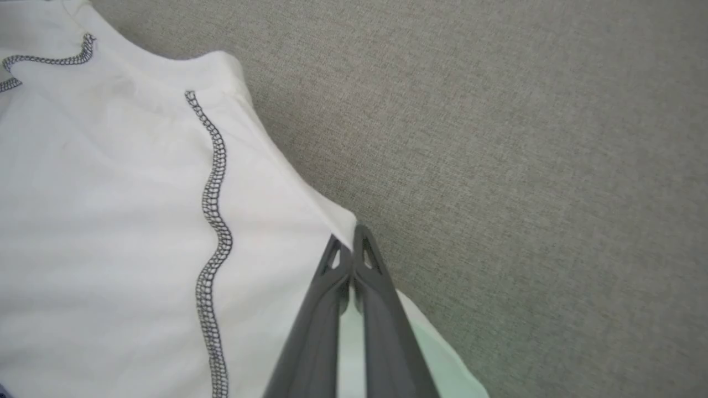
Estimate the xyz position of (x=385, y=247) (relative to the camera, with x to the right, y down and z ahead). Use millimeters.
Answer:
(16, 23, 129)

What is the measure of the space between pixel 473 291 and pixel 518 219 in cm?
4.1

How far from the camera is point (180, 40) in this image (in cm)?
17.0

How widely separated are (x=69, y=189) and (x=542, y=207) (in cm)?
25.3

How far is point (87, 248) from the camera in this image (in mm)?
141

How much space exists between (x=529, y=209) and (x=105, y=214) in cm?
21.9

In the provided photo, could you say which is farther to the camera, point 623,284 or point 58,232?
point 58,232

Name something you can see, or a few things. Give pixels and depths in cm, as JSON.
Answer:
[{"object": "garment", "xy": [138, 221], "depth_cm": 14.2}]

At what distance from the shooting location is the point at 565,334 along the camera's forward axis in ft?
0.381

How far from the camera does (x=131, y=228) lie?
14.2cm

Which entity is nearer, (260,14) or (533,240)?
(533,240)

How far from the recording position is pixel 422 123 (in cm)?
14.4

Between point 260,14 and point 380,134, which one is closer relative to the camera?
point 380,134

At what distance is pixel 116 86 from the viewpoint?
0.160 m

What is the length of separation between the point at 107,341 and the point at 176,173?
0.304 ft

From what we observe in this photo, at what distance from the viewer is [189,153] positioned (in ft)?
0.484

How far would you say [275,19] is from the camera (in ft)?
0.558

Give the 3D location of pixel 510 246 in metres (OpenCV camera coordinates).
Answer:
(0.074, 0.022, 0.126)
